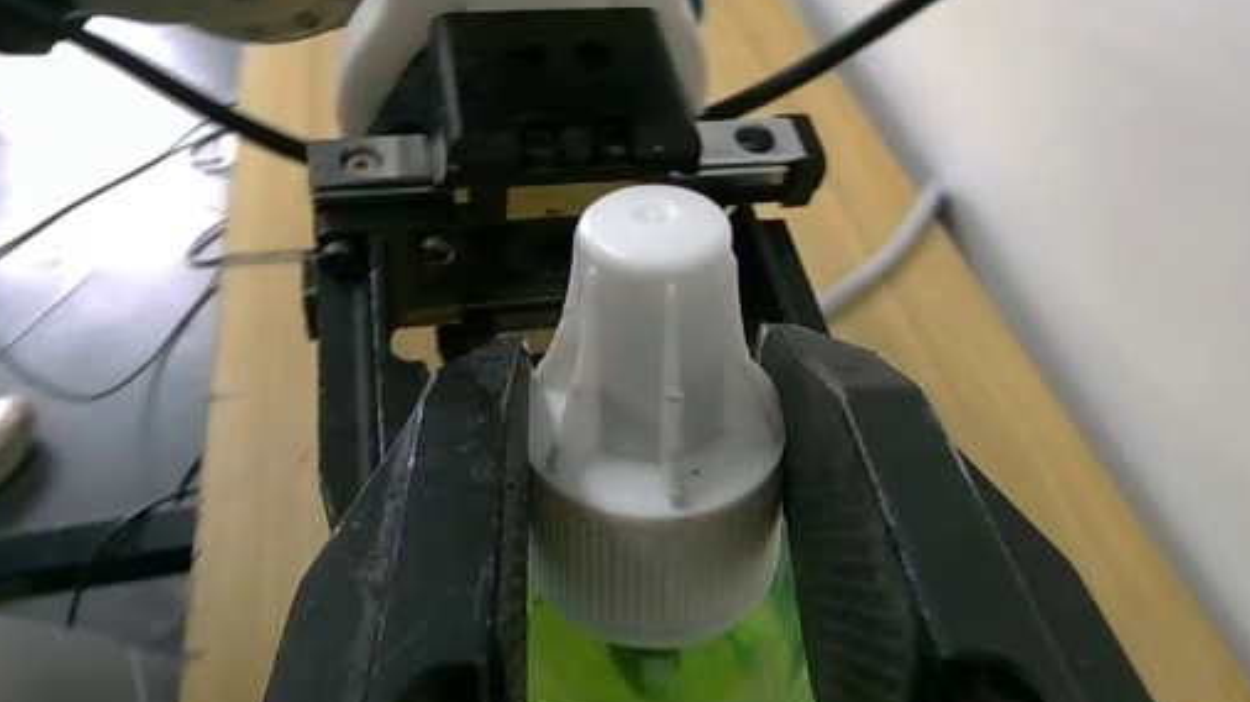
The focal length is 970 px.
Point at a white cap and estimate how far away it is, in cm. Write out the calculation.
Position in the image: (655, 443)
Edges: (655, 186), (655, 646)
Span in the image = 646 − 186 = 460 px
Actual span ≈ 4.4 cm
Depth = focal length × actual span / span in the image = 970 × 4.4 / 460 = 9.3 cm
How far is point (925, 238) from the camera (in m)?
0.385
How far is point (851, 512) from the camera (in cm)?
7.4
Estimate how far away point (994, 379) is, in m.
0.324
